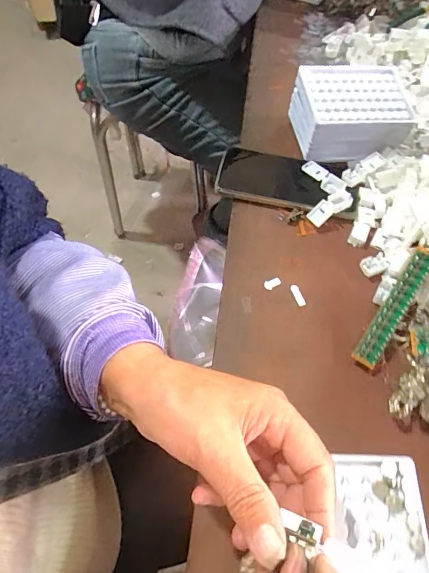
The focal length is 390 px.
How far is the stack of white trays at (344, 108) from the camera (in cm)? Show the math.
Endpoints: (288, 114), (415, 115)
Actual size ≈ 16.3 cm
Size in the image = sqrt((415 - 288)^2 + (115 - 114)^2) = 127 px
Distance = focal length * actual size / size in the image = 390 * 16.3 / 127 = 50.1 cm
